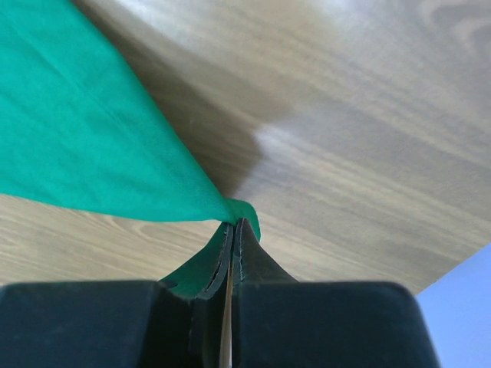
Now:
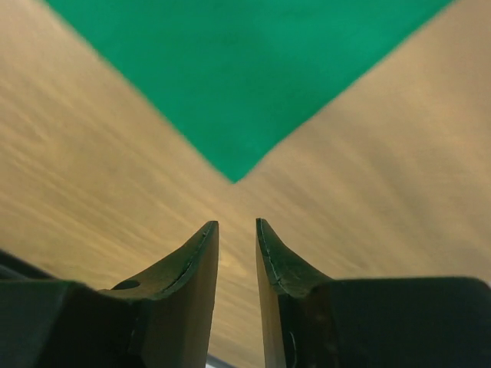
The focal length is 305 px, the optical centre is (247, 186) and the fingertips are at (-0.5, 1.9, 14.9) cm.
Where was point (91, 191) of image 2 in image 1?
[61, 266]
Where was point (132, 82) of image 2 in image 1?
[34, 200]
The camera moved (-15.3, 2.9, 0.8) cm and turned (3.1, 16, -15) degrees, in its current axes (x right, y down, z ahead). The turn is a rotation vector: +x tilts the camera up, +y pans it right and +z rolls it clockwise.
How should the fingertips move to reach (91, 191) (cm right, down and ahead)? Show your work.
Match in image 1: (61, 266)
Lens distortion: small
With the camera's turn undone = (61, 266) rotated by (-3.1, -16, 15) degrees = (-111, 229)
Disparity in x = -111 - 91 = -202 px
Pixels from centre = -111 - 247 = -358 px
Depth = (focal length × move right - pixels from centre × move ahead) / disparity = (305 × (-15.3) - (-358) × 0.8) / (-202) = (-4666.5 - (-286.4)) / (-202) = -4380.1 / (-202) = 21.7 cm
Right of the camera = (x - centre x) × depth / focal length = (91 - 247) × 21.7 / 305 = -11.1 cm
Down from the camera = (y - centre y) × depth / focal length = (191 - 186) × 21.7 / 305 = 0.4 cm
From the fingertips = (right, down, depth) - fingertips = (-11.1, 0.4, 21.7) - (-0.5, 1.9, 14.9) = (-10.6, -1.5, 6.8) cm
Between the fingers? no
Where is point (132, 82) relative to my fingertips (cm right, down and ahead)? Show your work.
Match in image 1: (34, 200)
Lens distortion: small
With the camera's turn undone = (34, 200) rotated by (-3.1, -16, 15) degrees = (-124, 137)
Disparity in x = -124 - 132 = -256 px
Pixels from centre = -124 - 247 = -371 px
Depth = (focal length × move right - pixels from centre × move ahead) / disparity = (305 × (-15.3) - (-371) × 0.8) / (-256) = (-4666.5 - (-296.8)) / (-256) = -4369.7 / (-256) = 17.1 cm
Right of the camera = (x - centre x) × depth / focal length = (132 - 247) × 17.1 / 305 = -6.4 cm
Down from the camera = (y - centre y) × depth / focal length = (82 - 186) × 17.1 / 305 = -5.8 cm
From the fingertips = (right, down, depth) - fingertips = (-6.4, -5.8, 17.1) - (-0.5, 1.9, 14.9) = (-5.9, -7.7, 2.2) cm
Between the fingers? no
